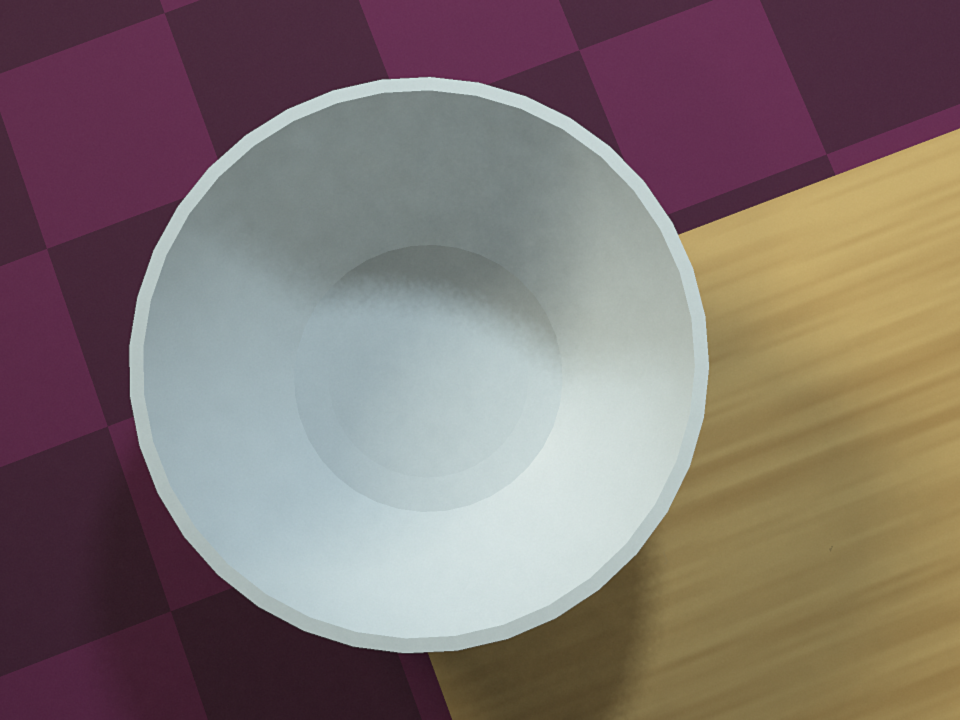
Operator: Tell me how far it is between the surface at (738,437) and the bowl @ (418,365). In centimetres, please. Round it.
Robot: Close to 8 centimeters.
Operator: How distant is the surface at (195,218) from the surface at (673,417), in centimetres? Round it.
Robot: 11 centimeters
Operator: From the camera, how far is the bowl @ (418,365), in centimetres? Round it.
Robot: Estimated at 30 centimeters.
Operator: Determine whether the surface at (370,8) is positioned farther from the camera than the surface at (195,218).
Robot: Yes
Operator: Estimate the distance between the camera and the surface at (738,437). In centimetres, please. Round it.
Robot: The depth is 30 centimeters.
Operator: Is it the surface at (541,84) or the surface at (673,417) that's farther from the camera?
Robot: I'd go with the surface at (541,84).
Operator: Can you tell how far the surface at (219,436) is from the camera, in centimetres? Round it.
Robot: Roughly 28 centimeters from the viewpoint.
